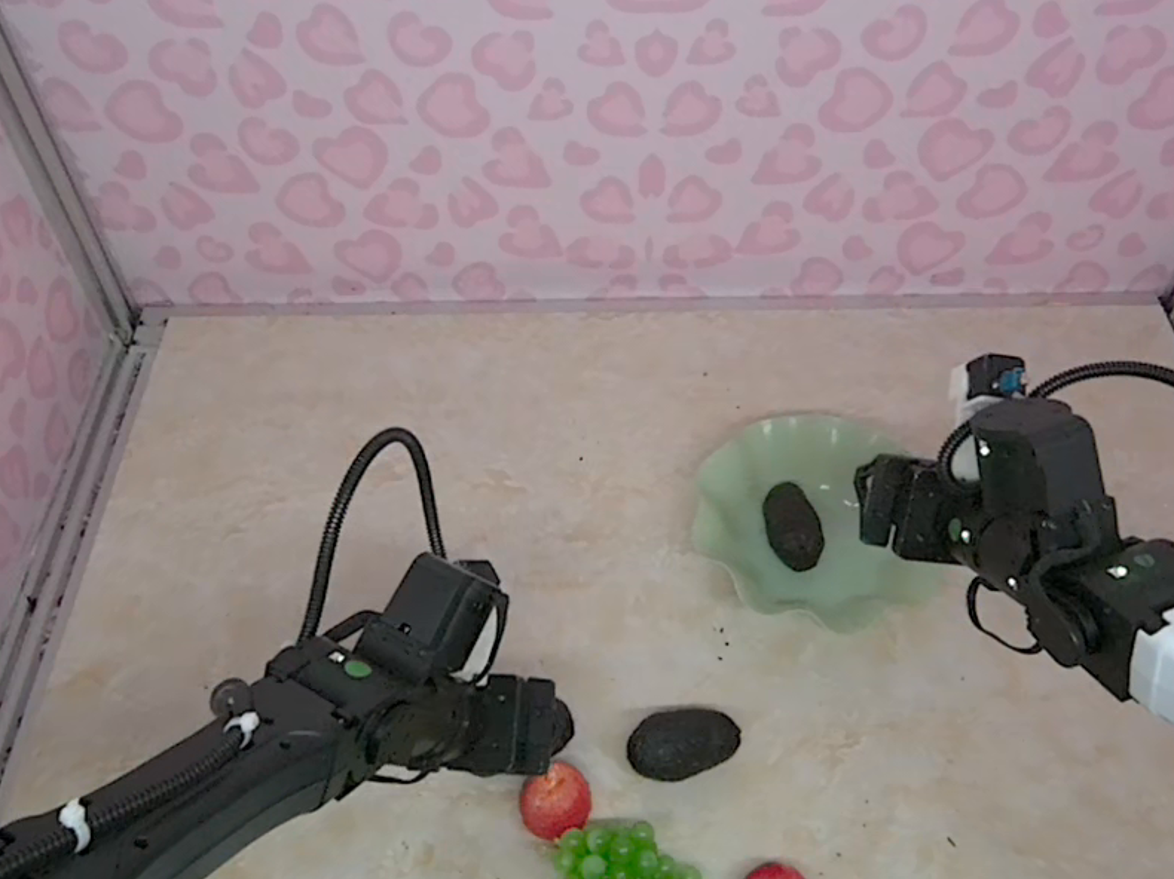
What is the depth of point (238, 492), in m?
1.09
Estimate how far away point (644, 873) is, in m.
0.81
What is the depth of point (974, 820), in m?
0.87
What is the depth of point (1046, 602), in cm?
61.3
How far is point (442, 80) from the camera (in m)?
1.06
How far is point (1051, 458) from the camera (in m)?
0.63
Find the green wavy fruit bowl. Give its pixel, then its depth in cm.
(855, 581), 99.6 cm
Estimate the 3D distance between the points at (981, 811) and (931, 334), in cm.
52.7
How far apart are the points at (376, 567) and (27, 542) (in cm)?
59.2
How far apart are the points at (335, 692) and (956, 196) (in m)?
0.85
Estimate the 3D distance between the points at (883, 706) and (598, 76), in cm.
62.6
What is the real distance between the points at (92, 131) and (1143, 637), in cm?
101.1
